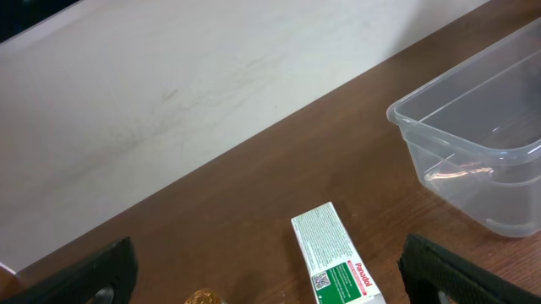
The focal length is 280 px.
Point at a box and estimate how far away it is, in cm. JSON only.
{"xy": [344, 285], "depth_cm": 22.6}
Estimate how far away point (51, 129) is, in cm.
53.6
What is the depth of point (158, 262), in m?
0.420
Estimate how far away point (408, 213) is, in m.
0.287
